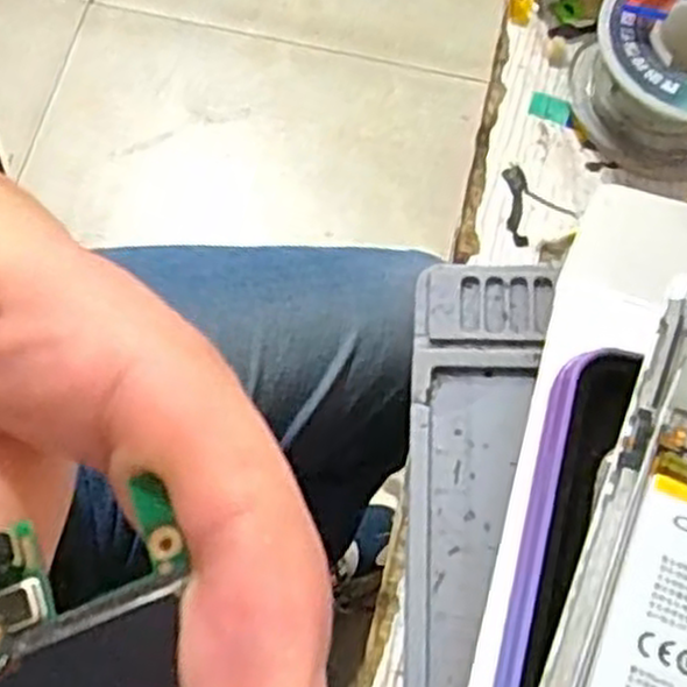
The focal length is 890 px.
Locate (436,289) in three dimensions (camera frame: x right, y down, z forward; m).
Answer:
(0.026, -0.015, 0.246)

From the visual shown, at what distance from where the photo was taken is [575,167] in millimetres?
263

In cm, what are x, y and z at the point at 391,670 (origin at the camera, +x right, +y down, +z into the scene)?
(1.2, 7.8, 21.4)

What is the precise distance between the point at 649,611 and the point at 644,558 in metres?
0.011

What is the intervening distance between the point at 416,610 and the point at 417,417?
0.048 meters

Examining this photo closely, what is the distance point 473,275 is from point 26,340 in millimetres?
163

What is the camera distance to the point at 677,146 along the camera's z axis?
25.6cm

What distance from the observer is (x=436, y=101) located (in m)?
1.187

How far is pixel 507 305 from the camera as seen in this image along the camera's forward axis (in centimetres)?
24.3

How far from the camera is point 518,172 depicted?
0.856 ft

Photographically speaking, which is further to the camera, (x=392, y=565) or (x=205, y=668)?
(x=392, y=565)

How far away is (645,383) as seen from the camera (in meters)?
0.196

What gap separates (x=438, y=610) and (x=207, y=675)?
0.139m

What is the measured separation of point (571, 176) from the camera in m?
0.262

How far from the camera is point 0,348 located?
0.335 ft

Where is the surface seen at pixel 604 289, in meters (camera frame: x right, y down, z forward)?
(0.070, -0.014, 0.234)

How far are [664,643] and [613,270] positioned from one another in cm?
9.7

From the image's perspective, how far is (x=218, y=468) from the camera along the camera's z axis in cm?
9.3
